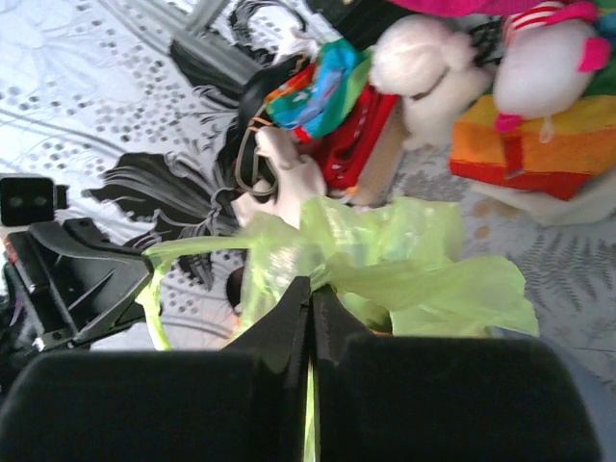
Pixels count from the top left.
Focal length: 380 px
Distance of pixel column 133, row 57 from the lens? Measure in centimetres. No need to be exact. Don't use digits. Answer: Seventy-seven centimetres.
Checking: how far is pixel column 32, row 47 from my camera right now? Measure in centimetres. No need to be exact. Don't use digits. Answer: Sixty-seven centimetres.
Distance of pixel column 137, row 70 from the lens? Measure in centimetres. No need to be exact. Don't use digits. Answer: Seventy-seven centimetres.
